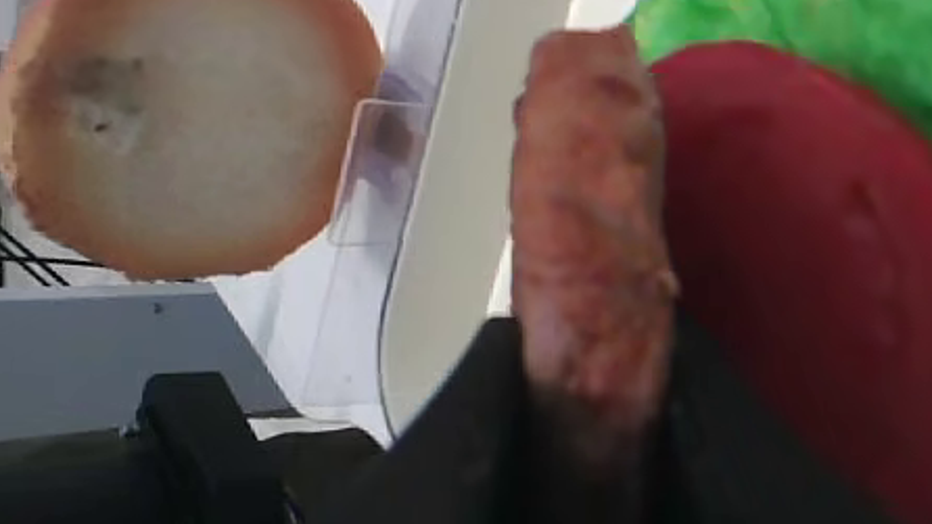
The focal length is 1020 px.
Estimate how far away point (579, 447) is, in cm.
9.7
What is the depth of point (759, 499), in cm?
7.8
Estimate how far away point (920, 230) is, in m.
0.12
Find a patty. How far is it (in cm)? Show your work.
Location: (592, 207)
Opposite edges: (522, 367), (668, 366)
Apparent span = sqrt((668 - 522)^2 + (367 - 366)^2) = 146 px
Physical span ≈ 1.4 cm
Depth = focal length * physical span / apparent span = 1020 * 1.4 / 146 = 9.8 cm
